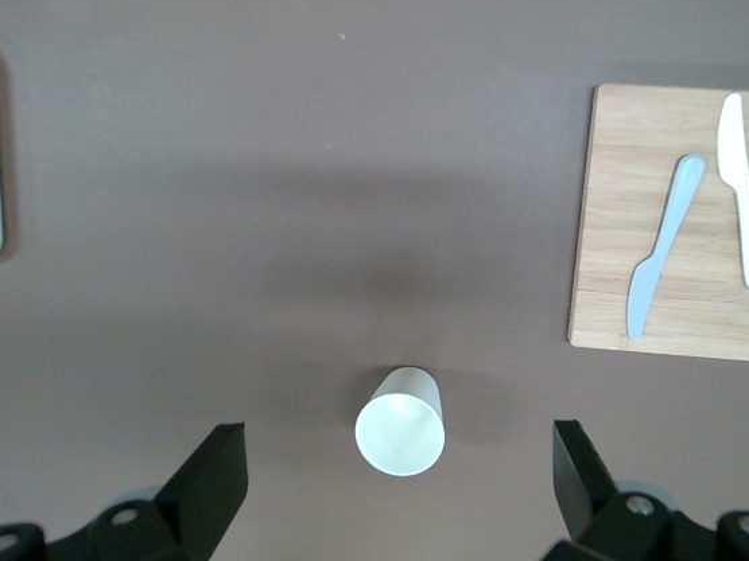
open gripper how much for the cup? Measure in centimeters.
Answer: approx. 7.7 centimeters
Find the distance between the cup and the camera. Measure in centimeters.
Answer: approx. 48.2 centimeters
